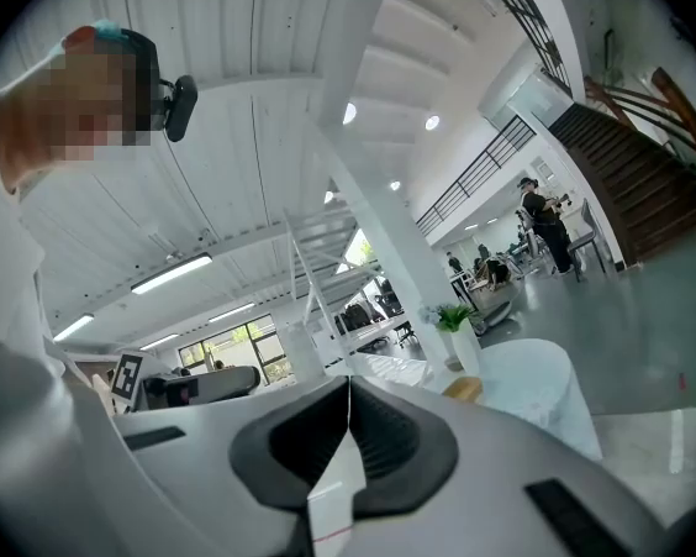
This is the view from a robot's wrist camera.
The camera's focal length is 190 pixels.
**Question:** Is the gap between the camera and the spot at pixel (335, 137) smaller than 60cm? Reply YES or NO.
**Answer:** NO.

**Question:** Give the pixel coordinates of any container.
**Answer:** (463, 390)

